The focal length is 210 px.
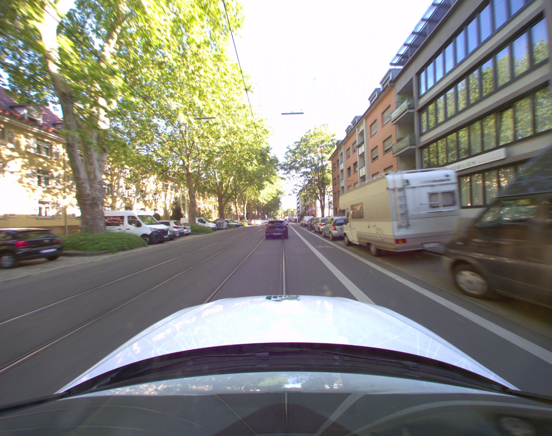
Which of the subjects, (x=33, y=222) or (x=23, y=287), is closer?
(x=23, y=287)

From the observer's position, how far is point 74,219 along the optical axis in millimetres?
22518

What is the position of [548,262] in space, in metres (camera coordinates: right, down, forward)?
(3.56, 0.60, 2.74)

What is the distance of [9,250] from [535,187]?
14.8m

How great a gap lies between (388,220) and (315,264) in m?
2.74

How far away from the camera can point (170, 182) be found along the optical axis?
139ft

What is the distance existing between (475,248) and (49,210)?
31300 mm

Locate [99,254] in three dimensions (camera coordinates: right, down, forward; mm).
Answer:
(-8878, 1817, 10156)

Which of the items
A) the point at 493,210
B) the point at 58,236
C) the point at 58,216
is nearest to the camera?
the point at 493,210

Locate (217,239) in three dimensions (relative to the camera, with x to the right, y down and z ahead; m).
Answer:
(-4.85, 1.77, 15.98)

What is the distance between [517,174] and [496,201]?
48 centimetres

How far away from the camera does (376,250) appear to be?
797 cm

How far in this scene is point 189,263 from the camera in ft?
24.5

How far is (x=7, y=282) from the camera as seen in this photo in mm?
6104

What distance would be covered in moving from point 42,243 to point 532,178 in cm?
1425

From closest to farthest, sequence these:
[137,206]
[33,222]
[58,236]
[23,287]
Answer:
[23,287]
[58,236]
[33,222]
[137,206]

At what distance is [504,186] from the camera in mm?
3283

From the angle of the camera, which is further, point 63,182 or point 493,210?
point 63,182

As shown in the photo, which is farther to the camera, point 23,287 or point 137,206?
point 137,206

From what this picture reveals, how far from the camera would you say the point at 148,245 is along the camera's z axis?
13485mm

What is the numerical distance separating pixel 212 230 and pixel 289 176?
26439 millimetres

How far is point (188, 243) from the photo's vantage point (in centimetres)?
1426

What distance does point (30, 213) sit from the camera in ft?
60.8
